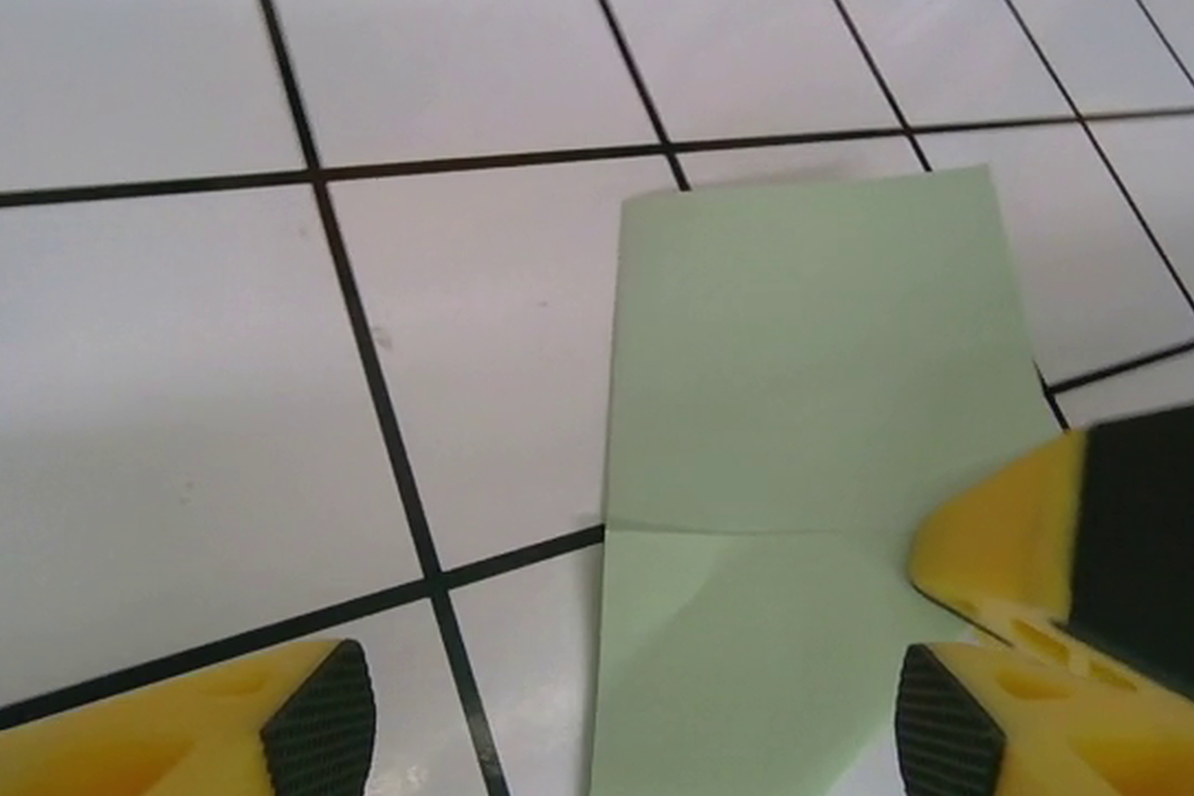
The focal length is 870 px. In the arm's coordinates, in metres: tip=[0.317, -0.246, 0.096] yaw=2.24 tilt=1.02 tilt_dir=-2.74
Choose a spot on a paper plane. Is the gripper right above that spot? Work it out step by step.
Paper plane: pixel (805, 361)
Where the gripper would land: (450, 750)
Gap right in the image ≈ 0.088 m
Gap up in the image ≈ 0.101 m
Image right, in the arm's axes = (cos(yaw), sin(yaw)) = (cos(2.24), sin(2.24)) = (-0.620, 0.784)
Image up, in the arm's axes = (-sin(yaw), cos(yaw)) = (-0.784, -0.620)
Move = gap right × image right + gap up × image up = 0.088 × (-0.620, 0.784) + 0.101 × (-0.784, -0.620) = (-0.134, 0.006) m
Goal = tip + move = (0.317, -0.246) + (-0.134, 0.006) = (0.183, -0.240) m
Length of the move = √((-0.134)² + 0.006²) = 0.134 m
Lined up (within 0.02 m)? 0.134 ≥ 0.02, so no
